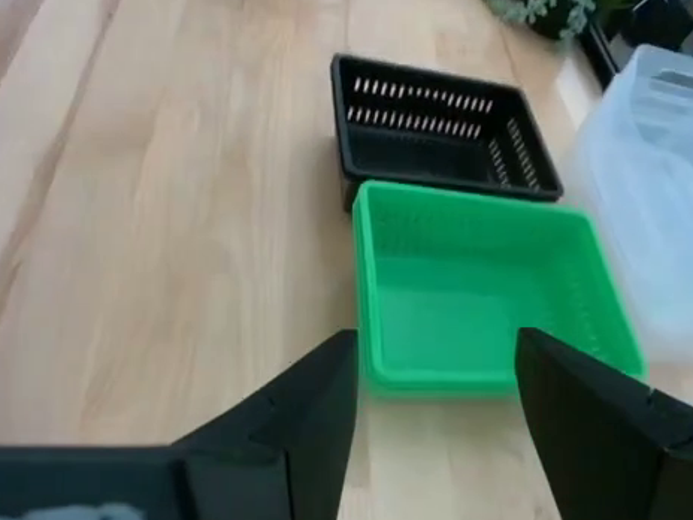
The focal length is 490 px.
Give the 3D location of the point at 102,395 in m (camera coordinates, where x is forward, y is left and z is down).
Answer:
(0.244, 0.118, 0.066)

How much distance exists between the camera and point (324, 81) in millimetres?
410

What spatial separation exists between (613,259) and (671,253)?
45 millimetres

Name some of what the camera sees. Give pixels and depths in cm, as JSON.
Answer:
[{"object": "green basket", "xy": [484, 292], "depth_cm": 32.5}]

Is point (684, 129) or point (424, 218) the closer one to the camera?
point (424, 218)

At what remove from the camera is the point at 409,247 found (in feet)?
1.010

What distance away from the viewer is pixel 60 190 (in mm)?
298

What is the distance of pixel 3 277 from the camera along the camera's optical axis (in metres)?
0.264

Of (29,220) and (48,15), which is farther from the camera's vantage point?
(48,15)

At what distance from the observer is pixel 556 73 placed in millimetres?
511

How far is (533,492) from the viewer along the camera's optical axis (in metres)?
0.265

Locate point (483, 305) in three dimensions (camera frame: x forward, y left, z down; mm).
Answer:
(320, -93, 31)

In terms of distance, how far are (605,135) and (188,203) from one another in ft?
0.948

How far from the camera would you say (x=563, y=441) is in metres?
0.079

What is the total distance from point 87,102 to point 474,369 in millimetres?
308

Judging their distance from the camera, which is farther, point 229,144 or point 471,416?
point 229,144

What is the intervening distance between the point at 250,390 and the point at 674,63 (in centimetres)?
36.2

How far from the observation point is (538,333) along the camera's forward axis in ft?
0.320
